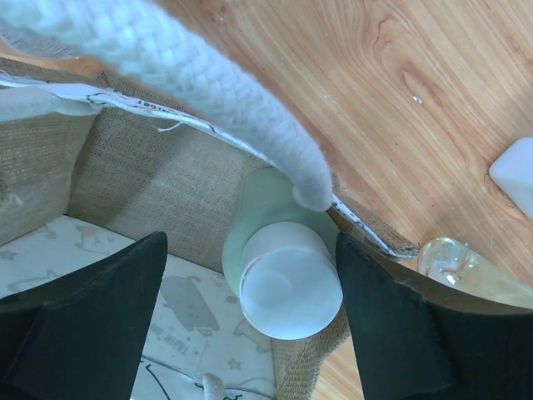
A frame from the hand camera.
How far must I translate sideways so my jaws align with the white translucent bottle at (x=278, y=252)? 0.5 inches right to line up with the white translucent bottle at (x=278, y=252).
